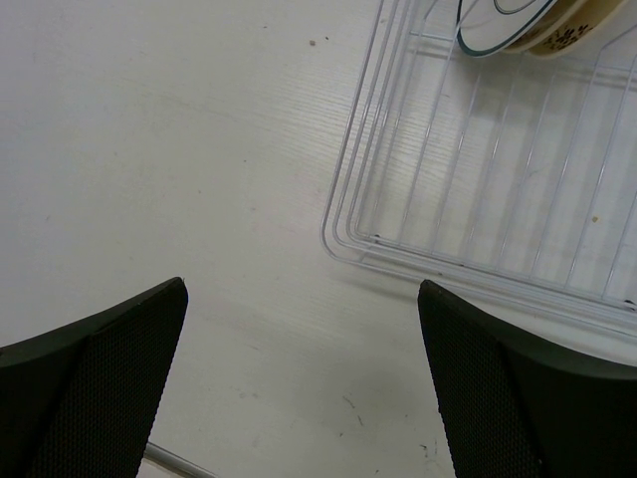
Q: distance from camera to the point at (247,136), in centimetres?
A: 41.7 centimetres or so.
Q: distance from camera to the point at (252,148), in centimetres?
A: 41.6 centimetres or so.
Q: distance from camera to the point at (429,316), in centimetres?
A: 13.4 centimetres or so.
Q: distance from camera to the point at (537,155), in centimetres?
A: 36.0 centimetres or so.
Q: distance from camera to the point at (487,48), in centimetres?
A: 29.5 centimetres or so.
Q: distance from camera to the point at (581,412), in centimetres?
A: 5.8 centimetres or so.
